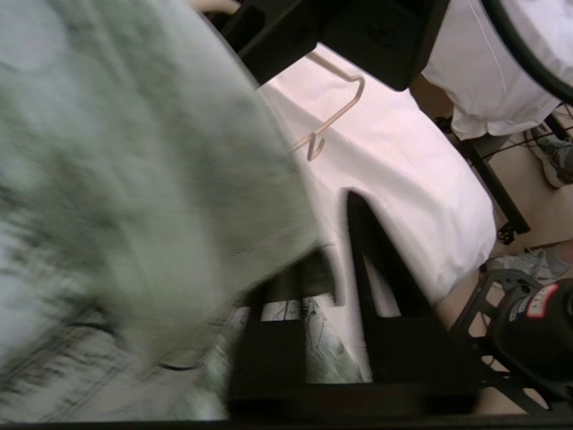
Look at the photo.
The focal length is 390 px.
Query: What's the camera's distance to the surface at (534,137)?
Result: about 1.567 m
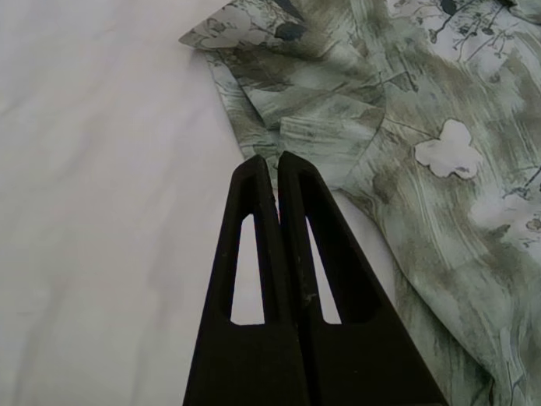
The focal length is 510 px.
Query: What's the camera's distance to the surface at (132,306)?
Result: about 0.275 m
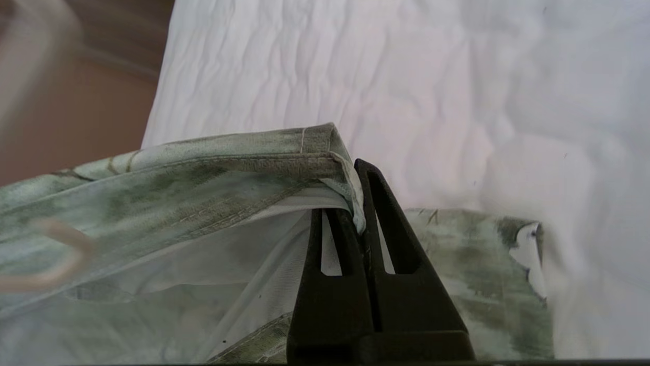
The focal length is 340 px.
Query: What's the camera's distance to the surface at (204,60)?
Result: about 0.577 m
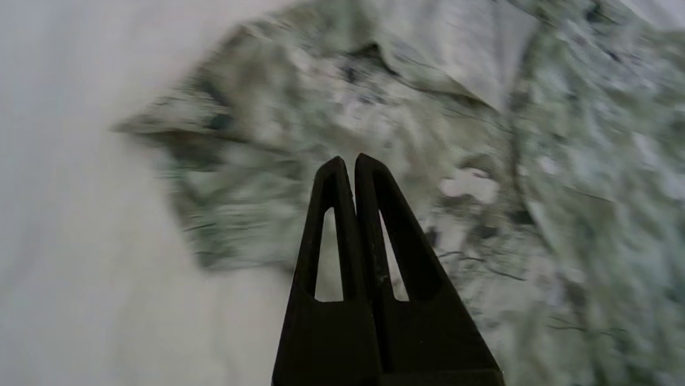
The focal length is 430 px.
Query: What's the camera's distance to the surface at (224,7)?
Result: about 0.423 m
